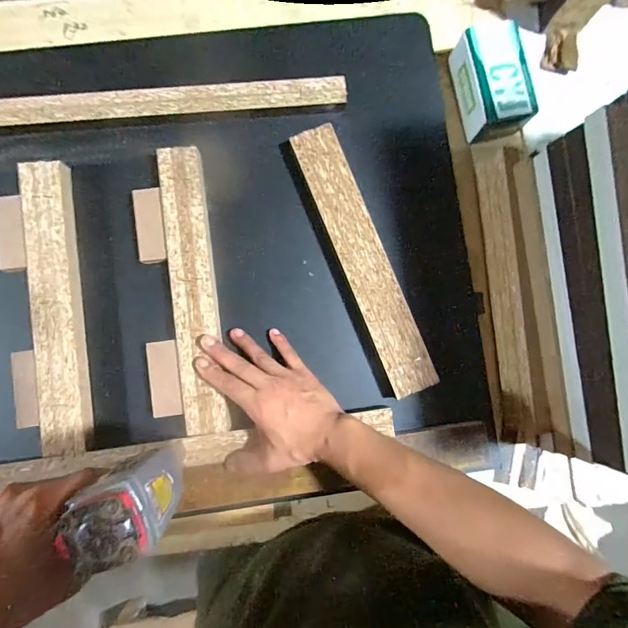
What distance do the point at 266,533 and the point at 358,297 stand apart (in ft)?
0.933

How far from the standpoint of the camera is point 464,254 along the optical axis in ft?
1.471

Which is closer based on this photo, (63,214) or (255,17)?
(63,214)

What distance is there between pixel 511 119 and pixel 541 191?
0.099 metres

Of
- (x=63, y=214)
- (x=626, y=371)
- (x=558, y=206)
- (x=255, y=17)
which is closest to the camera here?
(x=626, y=371)

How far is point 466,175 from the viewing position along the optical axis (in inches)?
18.60

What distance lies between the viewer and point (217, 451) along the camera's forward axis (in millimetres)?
397

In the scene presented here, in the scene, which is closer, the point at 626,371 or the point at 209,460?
the point at 626,371

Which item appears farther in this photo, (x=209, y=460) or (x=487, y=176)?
(x=487, y=176)

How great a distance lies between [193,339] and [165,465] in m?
0.145

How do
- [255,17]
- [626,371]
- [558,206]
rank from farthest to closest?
[255,17]
[558,206]
[626,371]

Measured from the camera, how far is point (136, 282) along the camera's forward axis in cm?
43.5

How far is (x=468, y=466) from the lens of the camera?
411mm

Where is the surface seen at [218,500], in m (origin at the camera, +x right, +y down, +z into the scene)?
(-0.100, 0.195, 0.397)

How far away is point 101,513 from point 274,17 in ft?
1.790

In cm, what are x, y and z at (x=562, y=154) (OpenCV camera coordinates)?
(23.8, -15.3, 36.5)

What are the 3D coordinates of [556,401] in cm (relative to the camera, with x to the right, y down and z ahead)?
(25.4, 9.1, 39.8)

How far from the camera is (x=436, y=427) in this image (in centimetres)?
42.2

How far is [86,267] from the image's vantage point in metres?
0.432

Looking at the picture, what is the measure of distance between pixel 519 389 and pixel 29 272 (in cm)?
54.4

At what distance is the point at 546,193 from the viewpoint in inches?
15.25

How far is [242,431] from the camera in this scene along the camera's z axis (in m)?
0.401

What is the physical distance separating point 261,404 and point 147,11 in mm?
501
